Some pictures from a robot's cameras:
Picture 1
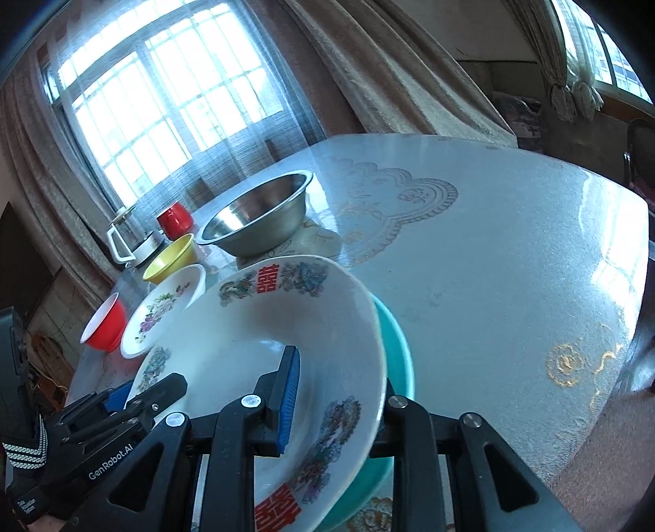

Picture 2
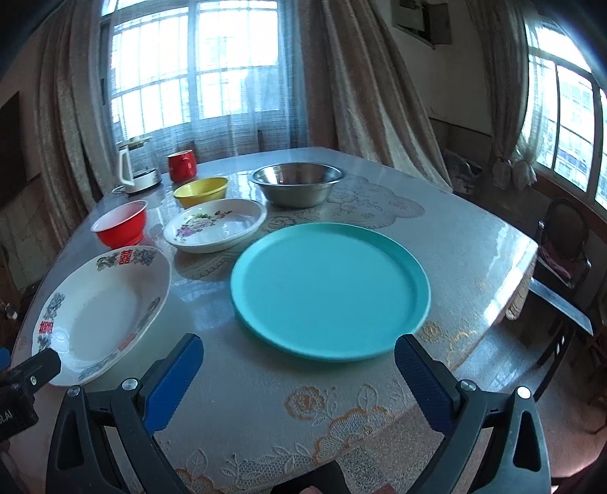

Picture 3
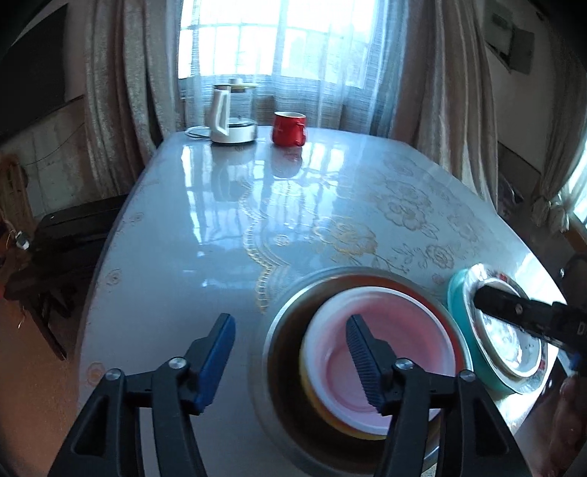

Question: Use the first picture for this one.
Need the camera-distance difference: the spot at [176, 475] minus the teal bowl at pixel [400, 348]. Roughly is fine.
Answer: Approx. -3 inches

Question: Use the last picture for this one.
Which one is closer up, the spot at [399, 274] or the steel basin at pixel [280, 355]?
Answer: The steel basin at pixel [280, 355]

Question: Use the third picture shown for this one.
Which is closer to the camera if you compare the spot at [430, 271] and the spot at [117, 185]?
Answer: The spot at [430, 271]

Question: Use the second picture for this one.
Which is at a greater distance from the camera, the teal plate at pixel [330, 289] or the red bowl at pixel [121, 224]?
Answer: The red bowl

